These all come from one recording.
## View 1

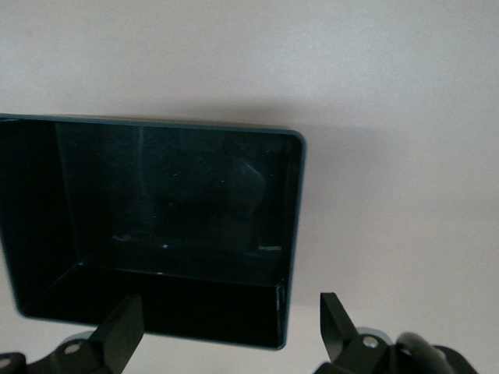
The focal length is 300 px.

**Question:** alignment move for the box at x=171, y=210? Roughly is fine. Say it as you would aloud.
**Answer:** Left nine centimetres, up zero centimetres

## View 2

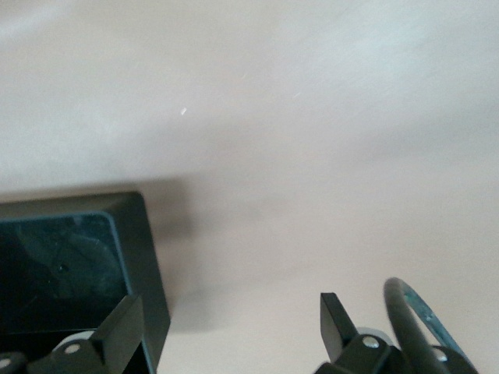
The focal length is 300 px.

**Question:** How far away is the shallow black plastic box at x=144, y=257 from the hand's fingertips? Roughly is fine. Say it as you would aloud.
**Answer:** Twenty-five centimetres

